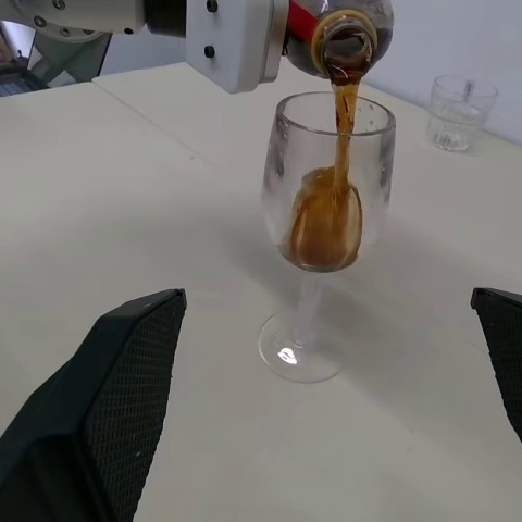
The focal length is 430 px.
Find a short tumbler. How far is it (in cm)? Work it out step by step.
Location: (461, 109)
Edge pixels: (446, 151), (468, 79)
Apparent size = sqrt((468 - 446)^2 + (151 - 79)^2) = 75 px
Physical size ≈ 10.4 cm
Depth = focal length * physical size / apparent size = 430 * 10.4 / 75 = 59.6 cm
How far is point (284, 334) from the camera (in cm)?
33.2
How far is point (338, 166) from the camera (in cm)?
19.9
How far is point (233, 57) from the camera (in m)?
0.190
